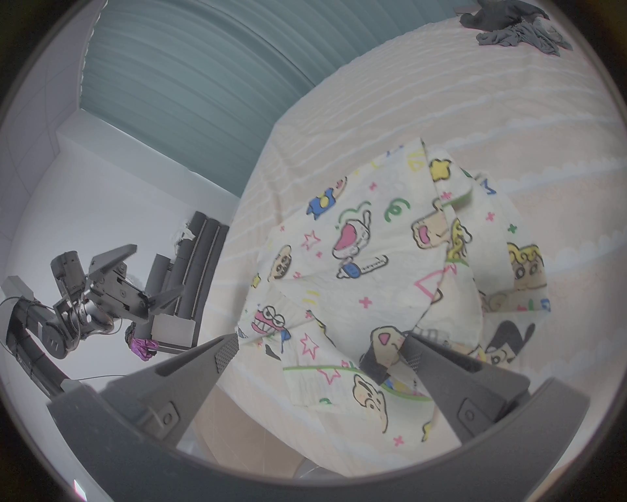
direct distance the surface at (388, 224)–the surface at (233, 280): 0.39 m
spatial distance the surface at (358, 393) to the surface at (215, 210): 2.30 m
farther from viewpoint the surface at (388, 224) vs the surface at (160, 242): The surface at (160, 242)
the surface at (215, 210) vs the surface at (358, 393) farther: The surface at (215, 210)
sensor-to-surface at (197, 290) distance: 1.57 m
